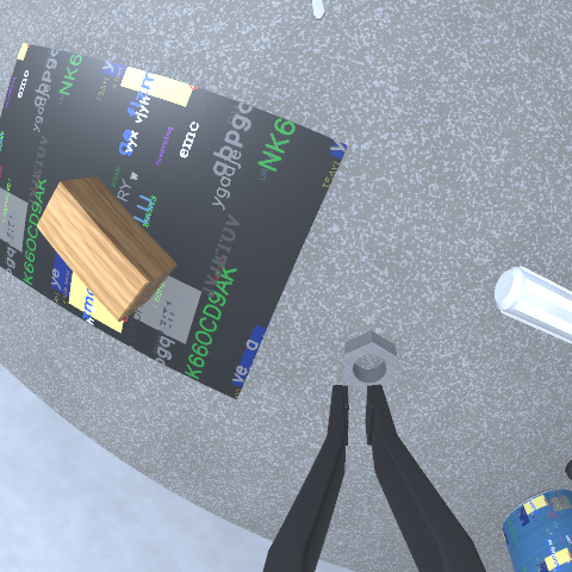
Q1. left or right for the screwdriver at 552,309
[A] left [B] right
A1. [B] right

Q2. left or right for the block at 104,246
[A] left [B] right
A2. [A] left

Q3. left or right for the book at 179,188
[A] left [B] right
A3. [A] left

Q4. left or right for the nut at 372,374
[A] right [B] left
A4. [A] right

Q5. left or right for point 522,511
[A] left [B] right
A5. [B] right

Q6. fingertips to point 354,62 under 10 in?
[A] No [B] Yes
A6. [B] Yes

